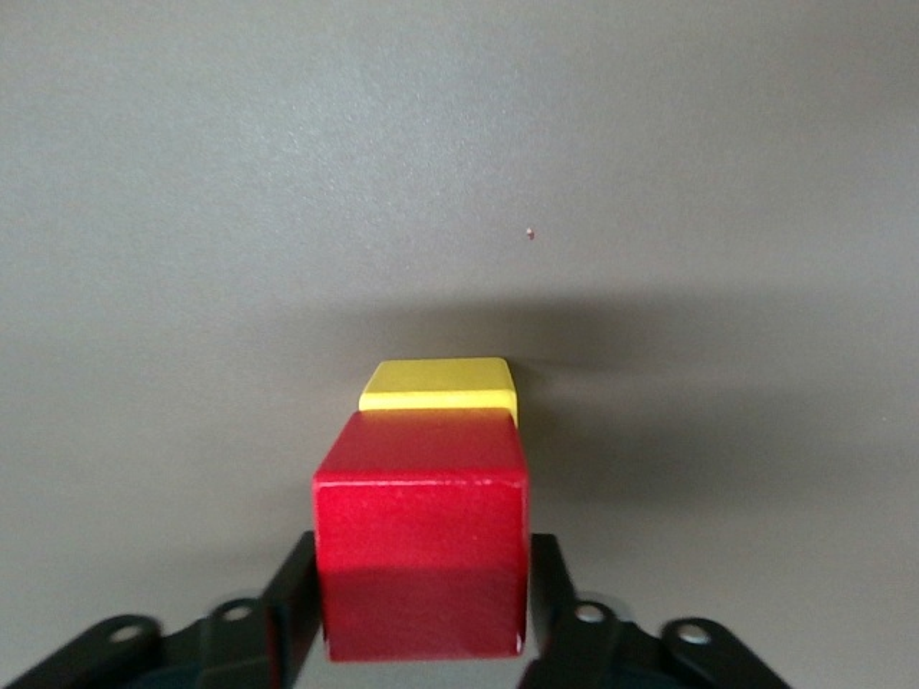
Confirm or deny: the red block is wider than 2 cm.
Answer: Yes
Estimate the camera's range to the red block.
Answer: Approximately 13 cm.
